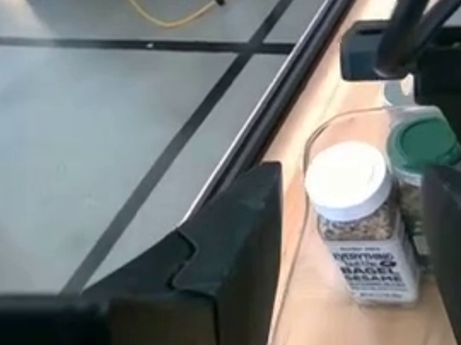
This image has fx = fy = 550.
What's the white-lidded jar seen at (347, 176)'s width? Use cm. roughly 4.4 centimeters
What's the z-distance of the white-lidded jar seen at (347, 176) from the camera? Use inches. roughly 11.5 inches
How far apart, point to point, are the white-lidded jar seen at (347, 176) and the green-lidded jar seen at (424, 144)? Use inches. roughly 1.7 inches
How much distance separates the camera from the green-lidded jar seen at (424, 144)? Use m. roughly 0.293 meters
